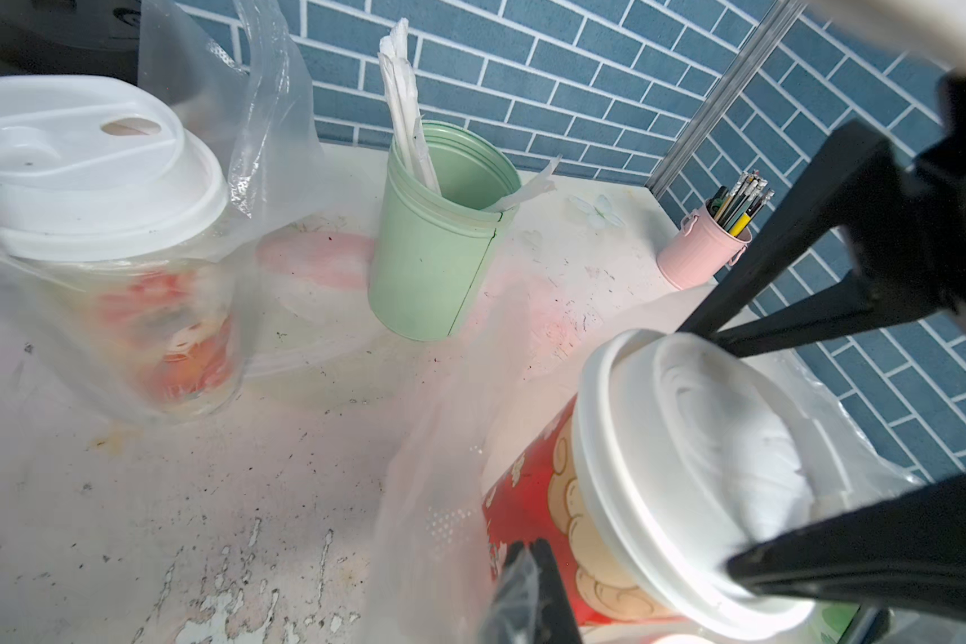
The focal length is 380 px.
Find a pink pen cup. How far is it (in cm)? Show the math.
Position in the image: (704, 248)
Endpoints: (677, 288), (719, 226)
Span in the image = sqrt((719 - 677)**2 + (288 - 226)**2) = 75 px
True span ~ 11.6 cm
Distance = focal length * true span / span in the image = 380 * 11.6 / 75 = 58.8 cm
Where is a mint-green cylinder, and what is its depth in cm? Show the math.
Position in the image: (437, 239)
Endpoints: (380, 223), (497, 242)
Span in the image = sqrt((497 - 380)**2 + (242 - 223)**2) = 119 px
True span ~ 9.6 cm
Distance = focal length * true span / span in the image = 380 * 9.6 / 119 = 30.7 cm
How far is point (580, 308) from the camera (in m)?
0.52
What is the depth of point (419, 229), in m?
0.29
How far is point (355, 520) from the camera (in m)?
0.28
